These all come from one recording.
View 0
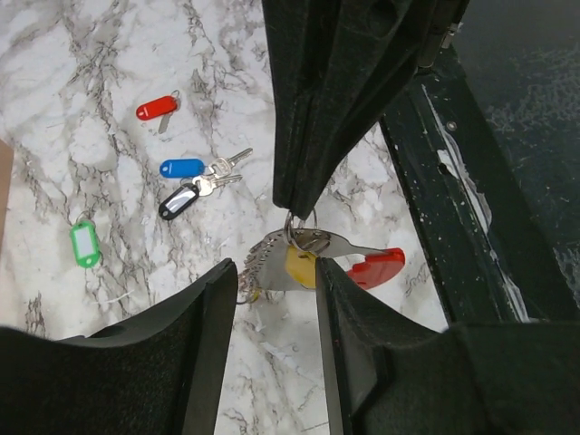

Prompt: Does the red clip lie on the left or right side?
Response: left

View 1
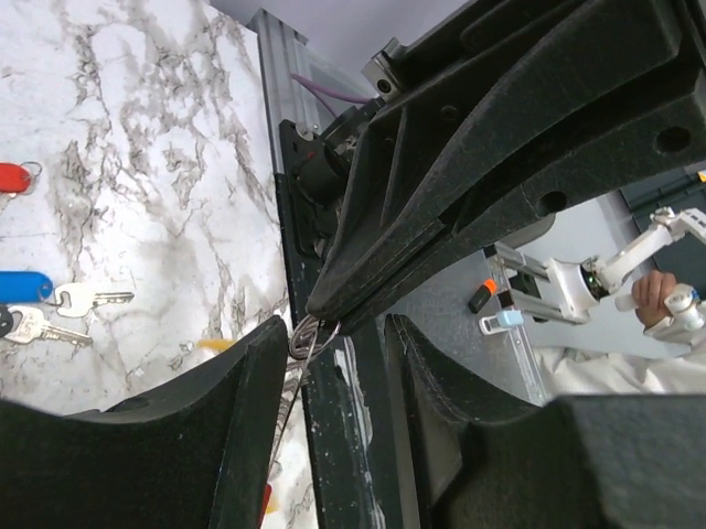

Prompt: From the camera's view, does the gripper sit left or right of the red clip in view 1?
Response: right

